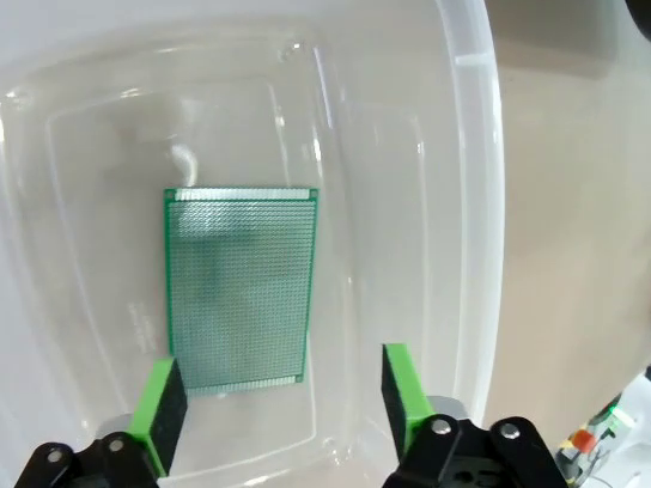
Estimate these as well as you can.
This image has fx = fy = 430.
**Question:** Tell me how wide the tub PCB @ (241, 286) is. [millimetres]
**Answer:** around 81 mm

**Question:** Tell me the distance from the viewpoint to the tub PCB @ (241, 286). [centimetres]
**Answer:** around 23.3 cm

